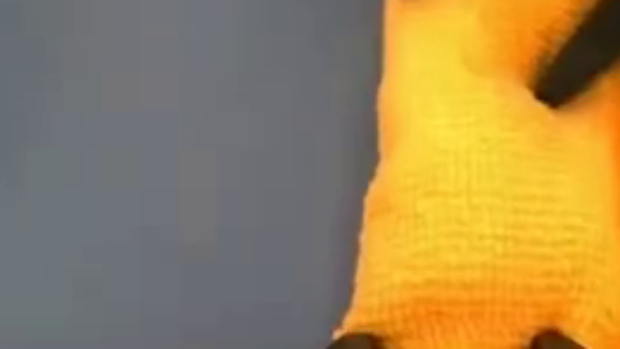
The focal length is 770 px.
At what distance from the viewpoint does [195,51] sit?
132mm

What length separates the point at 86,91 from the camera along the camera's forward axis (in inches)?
5.15

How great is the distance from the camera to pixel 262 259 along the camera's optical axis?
0.383 feet

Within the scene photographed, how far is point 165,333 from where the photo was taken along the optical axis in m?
0.113

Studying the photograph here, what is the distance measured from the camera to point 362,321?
10.8 cm

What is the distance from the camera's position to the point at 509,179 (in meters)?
0.112

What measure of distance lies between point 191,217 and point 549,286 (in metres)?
0.055

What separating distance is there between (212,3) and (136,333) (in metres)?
0.058

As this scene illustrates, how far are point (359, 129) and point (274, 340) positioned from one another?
37 millimetres

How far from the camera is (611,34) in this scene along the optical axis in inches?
4.57

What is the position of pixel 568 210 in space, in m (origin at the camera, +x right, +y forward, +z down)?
(0.038, 0.111, 0.005)

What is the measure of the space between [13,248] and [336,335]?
0.167ft

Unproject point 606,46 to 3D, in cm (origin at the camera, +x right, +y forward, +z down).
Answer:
(4.6, 11.6, -2.0)

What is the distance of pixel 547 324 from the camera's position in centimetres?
10.6

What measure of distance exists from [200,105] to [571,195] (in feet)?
0.197

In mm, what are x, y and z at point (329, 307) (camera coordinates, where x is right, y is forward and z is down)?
(3, 116, 20)

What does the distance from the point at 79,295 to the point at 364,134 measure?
0.165 feet

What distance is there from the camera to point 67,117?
129mm
